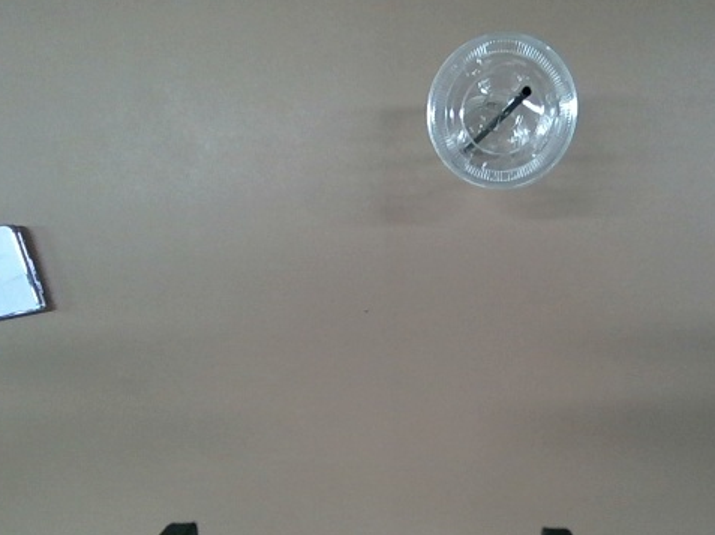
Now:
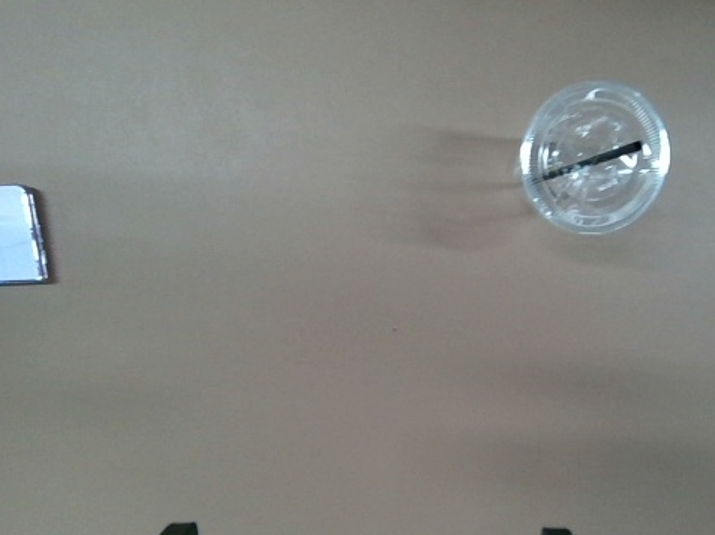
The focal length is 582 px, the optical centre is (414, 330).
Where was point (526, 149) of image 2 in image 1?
[431, 113]
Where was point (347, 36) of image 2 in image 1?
[274, 34]
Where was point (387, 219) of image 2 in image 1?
[341, 205]
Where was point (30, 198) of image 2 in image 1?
[18, 235]
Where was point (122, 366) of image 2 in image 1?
[123, 378]
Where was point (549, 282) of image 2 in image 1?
[510, 243]
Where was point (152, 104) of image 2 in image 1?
[109, 131]
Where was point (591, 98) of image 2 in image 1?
[484, 52]
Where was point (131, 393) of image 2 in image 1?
[135, 402]
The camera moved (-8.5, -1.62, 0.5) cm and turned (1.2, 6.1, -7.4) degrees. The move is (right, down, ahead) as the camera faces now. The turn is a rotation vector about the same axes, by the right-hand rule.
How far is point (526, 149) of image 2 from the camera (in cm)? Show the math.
Match in image 1: (431, 113)
Lens distortion: small
With the camera's turn undone = (431, 113) rotated by (-1.2, -6.1, 7.4) degrees = (396, 127)
Disparity in x = 396 − 526 = -130 px
Pixels from centre = 396 − 414 = -18 px
Depth = (focal length × move right − pixels from centre × move ahead) / disparity = (582 × (-8.5) − (-18) × 0.5) / (-130) = (-4947 − (-9)) / (-130) = -4938 / (-130) = 38.0 cm
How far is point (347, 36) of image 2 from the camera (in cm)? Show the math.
Match in image 1: (274, 34)
Lens distortion: small
With the camera's turn undone = (274, 34) rotated by (-1.2, -6.1, 7.4) degrees = (248, 21)
Disparity in x = 248 − 347 = -99 px
Pixels from centre = 248 − 414 = -166 px
Depth = (focal length × move right − pixels from centre × move ahead) / disparity = (582 × (-8.5) − (-166) × 0.5) / (-99) = (-4947 − (-83)) / (-99) = -4864 / (-99) = 49.1 cm
